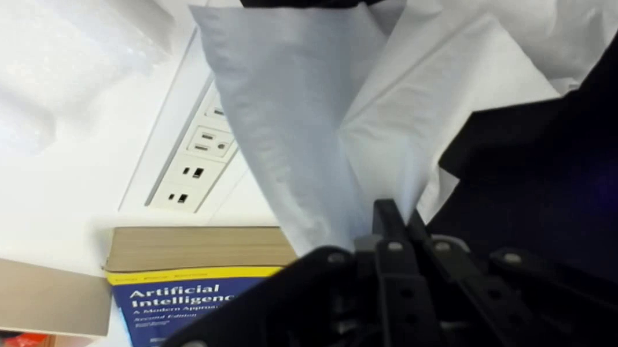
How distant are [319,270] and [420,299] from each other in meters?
0.03

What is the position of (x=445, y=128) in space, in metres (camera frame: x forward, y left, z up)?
(0.160, -0.052, 0.017)

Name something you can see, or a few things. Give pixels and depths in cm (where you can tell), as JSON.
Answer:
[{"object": "white napkin", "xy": [312, 117]}, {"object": "blue book", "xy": [185, 303], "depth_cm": 43.6}]

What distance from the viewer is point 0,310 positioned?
1.212 feet

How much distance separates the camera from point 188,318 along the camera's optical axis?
0.47m

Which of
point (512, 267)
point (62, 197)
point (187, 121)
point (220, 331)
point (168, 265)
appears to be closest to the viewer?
point (220, 331)

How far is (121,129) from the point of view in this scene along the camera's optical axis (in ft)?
0.91

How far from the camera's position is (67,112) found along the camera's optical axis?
0.833 feet

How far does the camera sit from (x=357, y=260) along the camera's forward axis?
127 millimetres

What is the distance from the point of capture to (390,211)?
15.4 cm

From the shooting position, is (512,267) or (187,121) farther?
(187,121)

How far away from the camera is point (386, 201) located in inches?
6.46

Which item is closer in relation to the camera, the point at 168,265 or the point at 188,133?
the point at 188,133

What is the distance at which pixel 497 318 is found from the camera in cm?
8.8

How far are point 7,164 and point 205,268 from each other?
170 millimetres

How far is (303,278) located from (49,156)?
0.831 ft

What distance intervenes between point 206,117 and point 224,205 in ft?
0.37

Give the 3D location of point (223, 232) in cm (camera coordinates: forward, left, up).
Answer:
(40.0, 8.0, -5.6)
